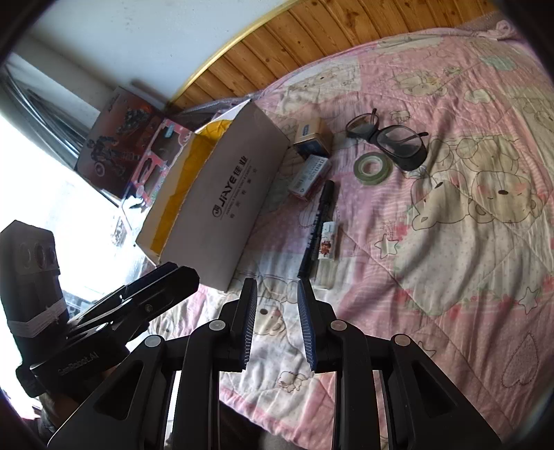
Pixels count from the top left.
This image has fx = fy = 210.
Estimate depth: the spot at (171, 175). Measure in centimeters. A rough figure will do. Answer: approx. 45 cm
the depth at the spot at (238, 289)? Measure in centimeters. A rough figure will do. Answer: approx. 31 cm
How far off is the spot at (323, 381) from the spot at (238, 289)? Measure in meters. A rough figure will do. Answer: approx. 0.18 m
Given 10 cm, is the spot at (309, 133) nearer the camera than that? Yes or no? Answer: no
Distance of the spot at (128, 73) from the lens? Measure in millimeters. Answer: approx. 585 mm
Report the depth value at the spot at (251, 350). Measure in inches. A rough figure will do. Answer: approx. 9 in
